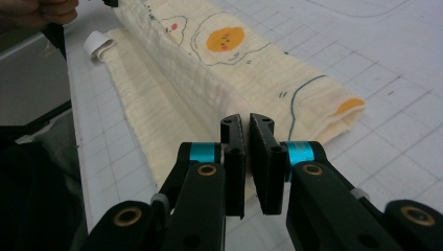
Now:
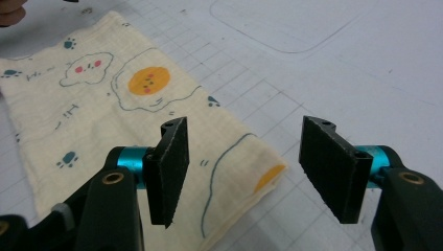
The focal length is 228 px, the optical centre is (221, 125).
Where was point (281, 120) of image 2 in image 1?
[355, 76]
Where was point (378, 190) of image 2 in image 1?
out of view
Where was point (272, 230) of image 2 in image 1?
[348, 165]
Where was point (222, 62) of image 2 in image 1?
[292, 28]
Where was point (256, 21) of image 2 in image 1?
out of view
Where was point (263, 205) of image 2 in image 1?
[339, 145]
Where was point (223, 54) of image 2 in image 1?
[292, 21]
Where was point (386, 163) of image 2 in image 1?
on the gripper
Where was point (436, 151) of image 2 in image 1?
out of view
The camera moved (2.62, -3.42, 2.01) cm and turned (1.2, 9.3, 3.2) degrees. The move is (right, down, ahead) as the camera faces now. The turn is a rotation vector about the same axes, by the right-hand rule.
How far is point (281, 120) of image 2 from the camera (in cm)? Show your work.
In image 1: (355, 76)
Lens distortion: small
Corrected for the turn = (355, 76) rotated by (-1.2, -9.3, -3.2) degrees = (306, 79)
Disparity in y = 79 − 120 = -41 px
Pixels from centre = 79 − 125 = -46 px
Depth = (focal length × move down − pixels from centre × move ahead) / disparity = (228 × (-3.42) − (-46) × 2.01) / (-41) = (-779.76 − (-92.46)) / (-41) = -687.3 / (-41) = 16.8 cm
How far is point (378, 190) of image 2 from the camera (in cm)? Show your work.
In image 1: out of view, so can't triangulate
Estimated depth ≈ 12.0 cm
